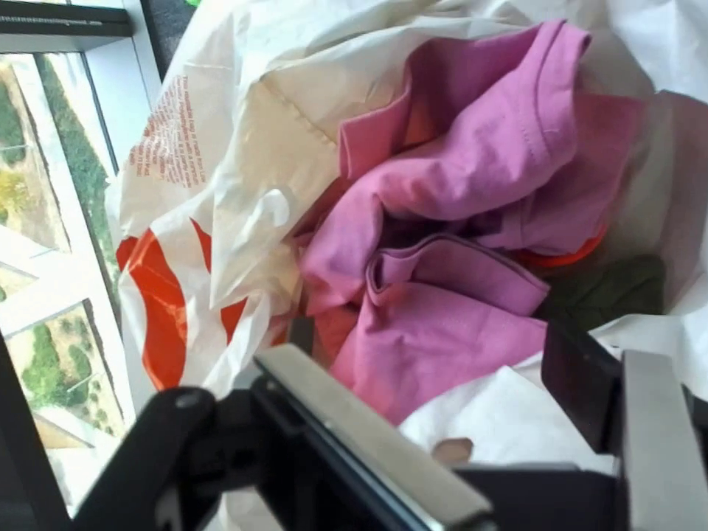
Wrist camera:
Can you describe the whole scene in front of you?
My gripper is reaching toward a pinkish-purple piece of fabric bunched up among white plastic, with something red and something dark green partly hidden beside it. On the left there is a window, with greenery and pale ground visible outside.
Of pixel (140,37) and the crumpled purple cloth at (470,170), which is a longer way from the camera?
pixel (140,37)
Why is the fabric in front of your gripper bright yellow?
The fabric isn't yellow; it is pinkish-purple.
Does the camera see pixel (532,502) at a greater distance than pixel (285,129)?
No
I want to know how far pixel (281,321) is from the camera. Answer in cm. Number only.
28.1
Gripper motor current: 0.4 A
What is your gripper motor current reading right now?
0.4 A
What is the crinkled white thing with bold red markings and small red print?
A plastic bag
